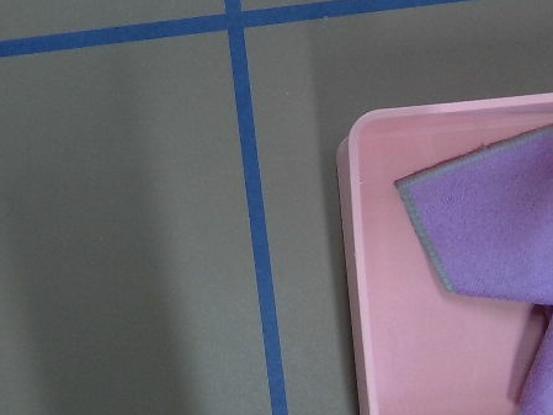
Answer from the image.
Next, the distance between the spot at pixel (28, 185) and the crumpled purple cloth near (544, 221). Report lengths in cm. Return JSON.
Answer:
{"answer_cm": 31.5}
the depth at the crumpled purple cloth near (544, 221)? Report lengths in cm. Return JSON.
Answer:
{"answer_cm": 34.3}
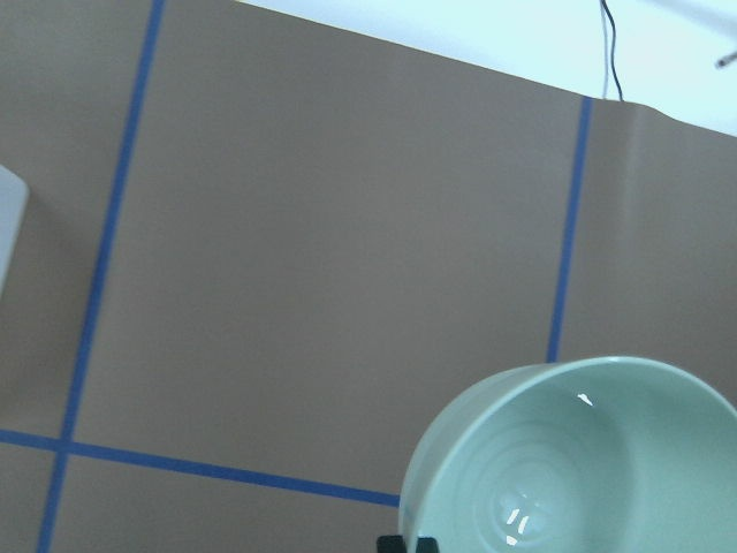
Next, the distance between the spot at pixel (238, 343) and the pale green bowl near (599, 449). Report lengths in cm. Return JSON.
Answer:
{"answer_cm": 31.5}
the depth at the pale green bowl near (599, 449)? Report lengths in cm. Return JSON.
Answer:
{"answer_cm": 21.1}
